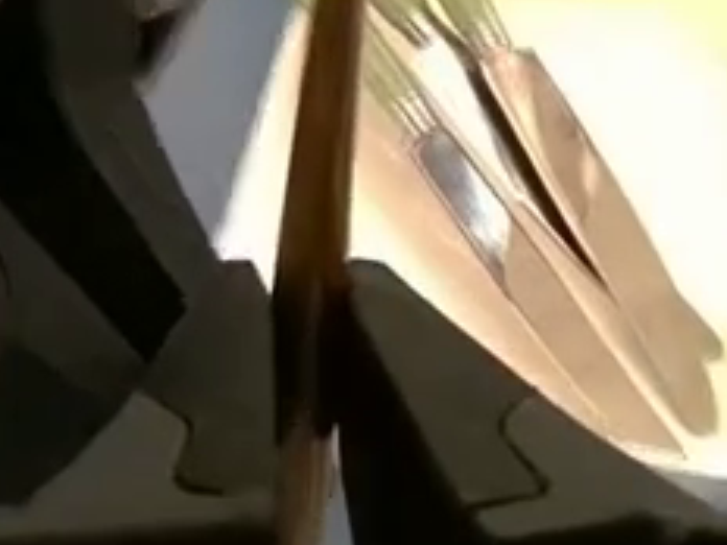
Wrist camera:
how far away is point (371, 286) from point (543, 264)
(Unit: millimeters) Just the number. 199
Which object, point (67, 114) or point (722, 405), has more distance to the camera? point (722, 405)
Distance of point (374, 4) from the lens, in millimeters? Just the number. 299
